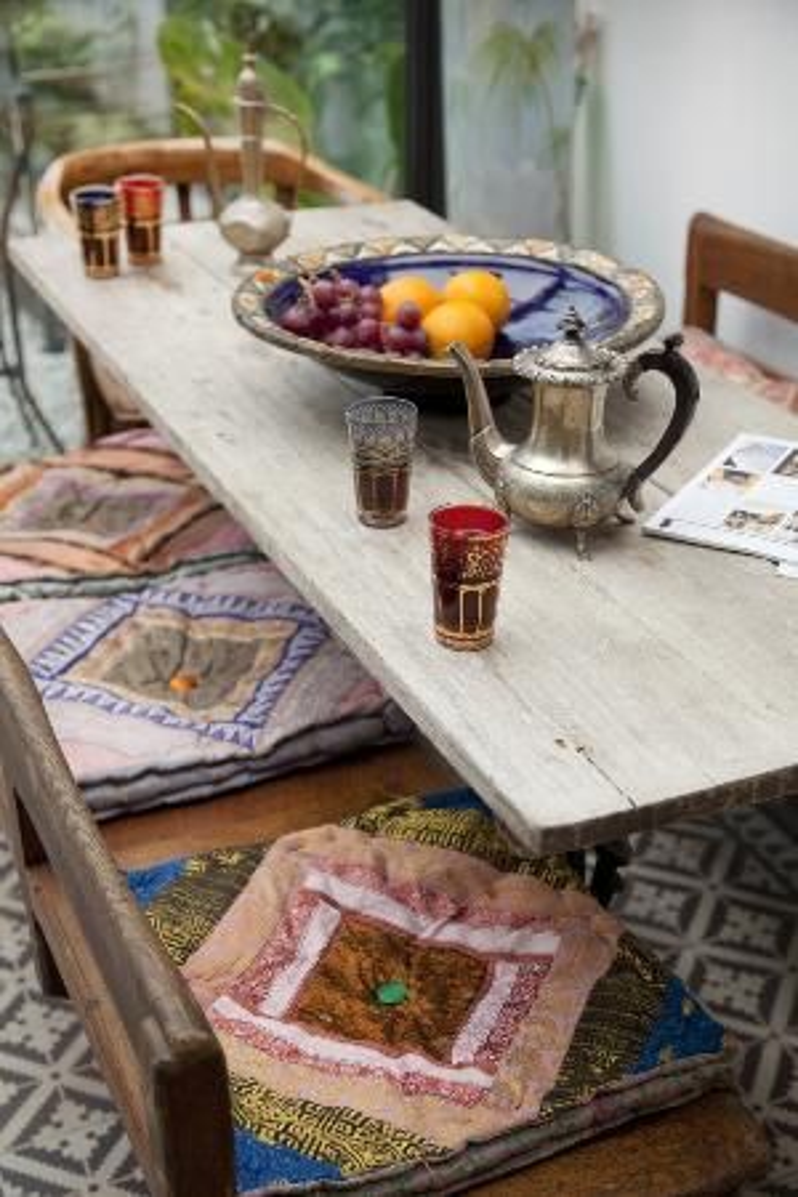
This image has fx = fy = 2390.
**Question:** Looking at the orange fruit near (458, 328), how wide is it?
a. 0.10 m
b. 0.06 m
**Answer:** b

**Question:** Looking at the silver teapot, how wide is it?
a. 0.35 m
b. 0.19 m
**Answer:** b

**Question:** Looking at the red tea glass near (466, 573), how wide is it?
a. 0.09 m
b. 0.16 m
c. 0.05 m
**Answer:** c

**Question:** Figure out the length of the red tea glass near (466, 573).
a. 0.06 m
b. 0.02 m
c. 0.03 m
d. 0.10 m
**Answer:** d

**Question:** What's your best estimate of how long the teapot lid is?
a. 0.02 m
b. 0.04 m
c. 0.08 m
d. 0.01 m
**Answer:** c

**Question:** The blue ceramic bowl length?
a. 0.85 m
b. 0.40 m
**Answer:** b

**Question:** Between the red tea glass near (466, 573) and the orange fruit near (458, 328), what's closest to the camera?
a. the orange fruit
b. the red tea glass
**Answer:** b

